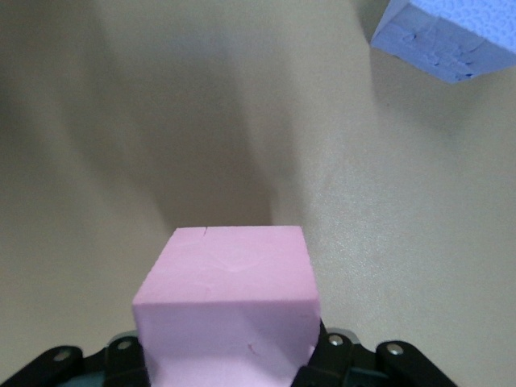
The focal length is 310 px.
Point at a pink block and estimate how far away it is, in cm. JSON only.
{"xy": [226, 310], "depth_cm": 10.6}
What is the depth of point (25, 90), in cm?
21.2
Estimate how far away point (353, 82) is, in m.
0.199
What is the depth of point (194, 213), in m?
0.222
